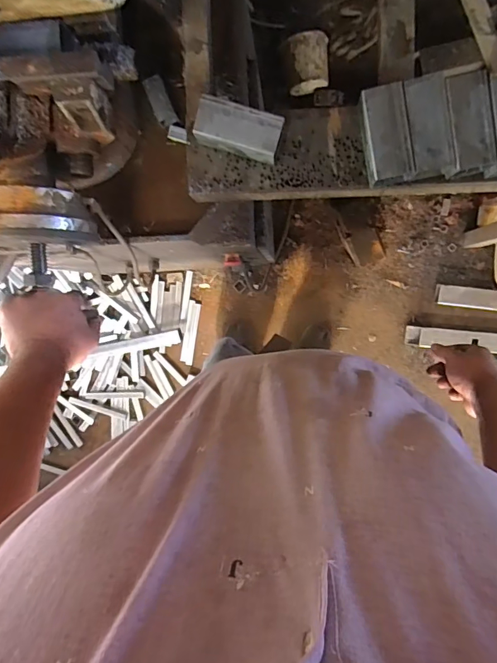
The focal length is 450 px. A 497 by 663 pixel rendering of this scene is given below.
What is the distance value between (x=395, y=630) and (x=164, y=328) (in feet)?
4.147

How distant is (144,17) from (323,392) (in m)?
0.680

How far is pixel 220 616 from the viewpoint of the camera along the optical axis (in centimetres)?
19.6

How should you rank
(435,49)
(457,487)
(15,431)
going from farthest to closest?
(435,49) → (15,431) → (457,487)

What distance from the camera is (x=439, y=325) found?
1.343 m

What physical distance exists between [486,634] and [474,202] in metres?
1.306

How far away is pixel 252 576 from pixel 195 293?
1211 millimetres

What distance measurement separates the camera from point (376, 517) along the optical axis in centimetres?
23.1

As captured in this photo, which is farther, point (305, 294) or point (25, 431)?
point (305, 294)

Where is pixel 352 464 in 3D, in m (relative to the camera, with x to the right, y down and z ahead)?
(0.065, 0.082, 0.273)

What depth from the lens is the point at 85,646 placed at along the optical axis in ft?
0.598

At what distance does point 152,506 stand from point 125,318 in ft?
3.862

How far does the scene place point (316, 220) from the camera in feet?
4.365

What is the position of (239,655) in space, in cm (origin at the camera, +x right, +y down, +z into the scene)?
(-0.4, 13.5, 18.2)

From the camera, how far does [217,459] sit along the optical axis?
294 millimetres

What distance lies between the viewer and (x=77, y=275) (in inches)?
49.89

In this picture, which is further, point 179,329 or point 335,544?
point 179,329

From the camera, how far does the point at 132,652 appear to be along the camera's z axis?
0.587 feet

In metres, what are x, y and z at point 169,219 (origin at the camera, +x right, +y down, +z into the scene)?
(-0.131, -0.187, 0.752)

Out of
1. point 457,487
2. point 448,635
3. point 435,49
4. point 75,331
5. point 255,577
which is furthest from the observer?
point 435,49

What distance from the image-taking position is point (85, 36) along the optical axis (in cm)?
57.2

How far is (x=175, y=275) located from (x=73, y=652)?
124.2 cm
